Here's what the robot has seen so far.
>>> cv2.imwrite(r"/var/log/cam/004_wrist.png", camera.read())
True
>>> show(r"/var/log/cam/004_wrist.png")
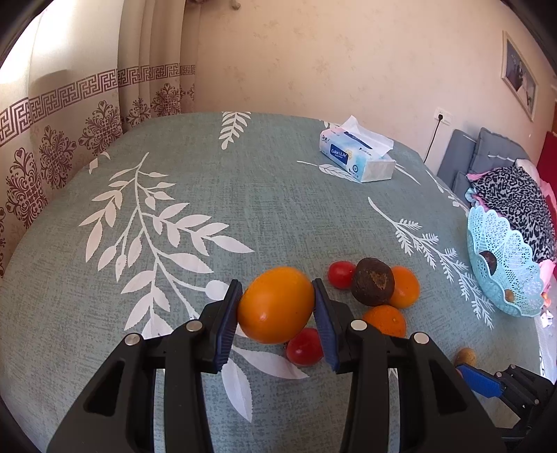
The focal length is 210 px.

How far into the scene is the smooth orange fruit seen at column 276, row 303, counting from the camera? 9.8 centimeters
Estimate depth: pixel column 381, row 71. 83.0 centimeters
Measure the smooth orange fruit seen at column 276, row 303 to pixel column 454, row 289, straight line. 24.4 centimeters
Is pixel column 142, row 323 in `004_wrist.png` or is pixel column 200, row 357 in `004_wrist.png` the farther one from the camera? pixel column 142, row 323 in `004_wrist.png`
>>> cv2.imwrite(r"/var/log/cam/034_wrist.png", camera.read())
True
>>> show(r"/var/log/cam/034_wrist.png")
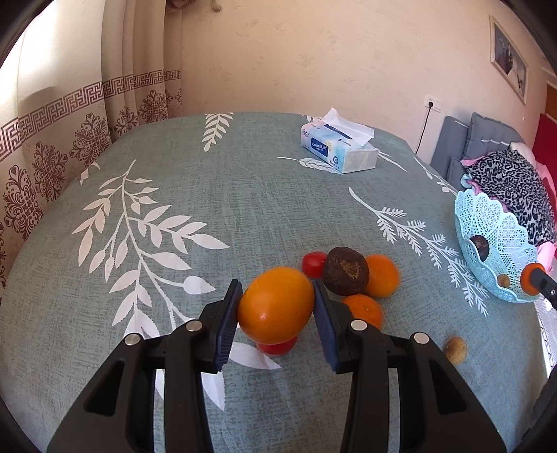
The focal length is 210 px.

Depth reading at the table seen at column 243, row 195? 26.8 centimeters
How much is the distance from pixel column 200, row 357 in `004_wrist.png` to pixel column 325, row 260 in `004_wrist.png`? 16.2 centimeters
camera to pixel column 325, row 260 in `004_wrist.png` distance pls 20.6 centimeters
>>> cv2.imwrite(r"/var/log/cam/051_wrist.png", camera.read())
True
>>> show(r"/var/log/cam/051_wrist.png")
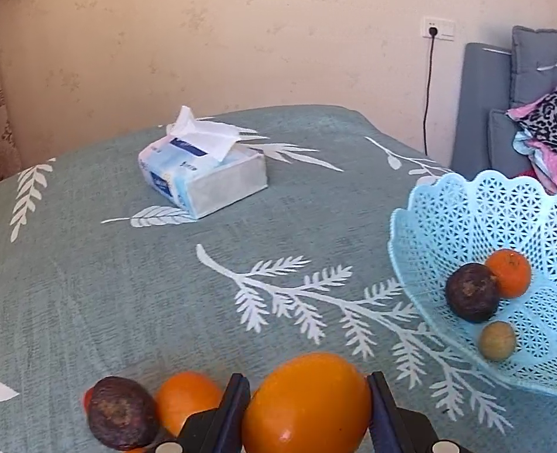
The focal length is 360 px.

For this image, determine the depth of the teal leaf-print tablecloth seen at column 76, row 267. 29.6 centimeters
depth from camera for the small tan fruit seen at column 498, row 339 18.6 centimeters
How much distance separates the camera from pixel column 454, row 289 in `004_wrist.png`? 19.2 centimeters
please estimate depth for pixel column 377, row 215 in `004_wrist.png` 27.1 centimeters
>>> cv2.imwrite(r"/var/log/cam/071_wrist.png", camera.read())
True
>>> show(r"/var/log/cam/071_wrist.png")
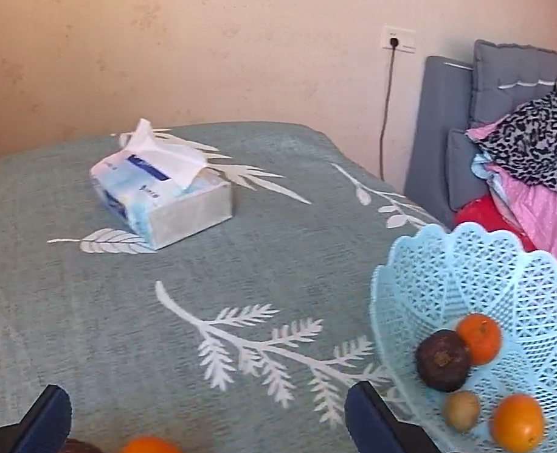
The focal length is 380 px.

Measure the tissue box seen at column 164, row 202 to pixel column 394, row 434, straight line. 27.0 centimeters
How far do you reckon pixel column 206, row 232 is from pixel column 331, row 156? 25.5 centimeters
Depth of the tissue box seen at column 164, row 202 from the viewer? 30.6 centimeters
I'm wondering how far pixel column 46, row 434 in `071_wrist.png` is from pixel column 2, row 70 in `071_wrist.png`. 111.5 centimeters
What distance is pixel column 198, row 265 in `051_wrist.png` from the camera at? 29.0 centimeters
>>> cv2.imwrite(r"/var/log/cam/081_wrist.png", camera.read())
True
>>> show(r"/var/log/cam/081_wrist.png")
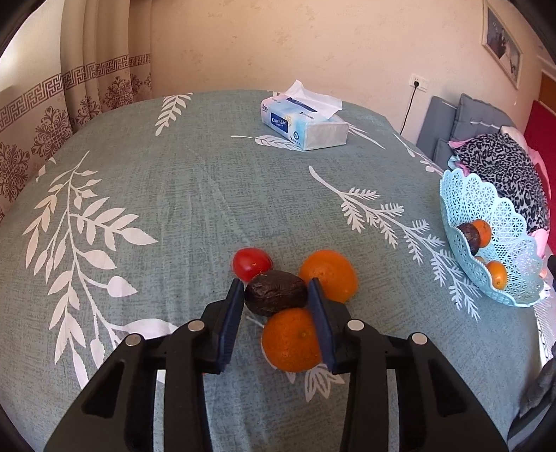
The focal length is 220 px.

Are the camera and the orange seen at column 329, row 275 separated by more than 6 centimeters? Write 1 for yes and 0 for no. 1
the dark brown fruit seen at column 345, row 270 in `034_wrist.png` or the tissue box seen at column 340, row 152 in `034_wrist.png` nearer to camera the dark brown fruit
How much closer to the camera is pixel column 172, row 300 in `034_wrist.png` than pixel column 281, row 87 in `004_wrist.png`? 74.7 centimeters
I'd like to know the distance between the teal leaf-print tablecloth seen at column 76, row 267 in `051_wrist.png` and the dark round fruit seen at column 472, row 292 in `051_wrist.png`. 32.8 centimeters
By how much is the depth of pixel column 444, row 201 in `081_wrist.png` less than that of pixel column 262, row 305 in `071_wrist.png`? 10.7 centimeters
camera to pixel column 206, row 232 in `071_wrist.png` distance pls 34.8 centimeters
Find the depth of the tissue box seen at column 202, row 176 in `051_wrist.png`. 33.0 centimeters
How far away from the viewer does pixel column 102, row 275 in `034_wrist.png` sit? 16.1 centimeters
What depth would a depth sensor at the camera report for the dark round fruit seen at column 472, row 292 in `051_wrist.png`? 21.5 centimeters
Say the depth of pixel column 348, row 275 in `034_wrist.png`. 15.6 centimeters
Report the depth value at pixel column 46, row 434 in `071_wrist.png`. 7.2 centimeters
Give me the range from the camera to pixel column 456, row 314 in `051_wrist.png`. 22.3 centimeters
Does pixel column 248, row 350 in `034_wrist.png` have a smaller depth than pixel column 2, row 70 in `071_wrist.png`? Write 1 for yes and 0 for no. 1
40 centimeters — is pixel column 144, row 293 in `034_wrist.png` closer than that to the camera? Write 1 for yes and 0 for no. 1
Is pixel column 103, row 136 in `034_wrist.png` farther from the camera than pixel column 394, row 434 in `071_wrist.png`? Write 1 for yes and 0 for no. 1
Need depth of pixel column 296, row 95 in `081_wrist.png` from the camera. 32.1 centimeters
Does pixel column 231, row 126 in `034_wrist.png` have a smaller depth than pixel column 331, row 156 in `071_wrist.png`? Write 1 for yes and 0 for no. 1
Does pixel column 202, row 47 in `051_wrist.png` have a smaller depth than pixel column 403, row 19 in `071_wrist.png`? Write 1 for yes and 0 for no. 1
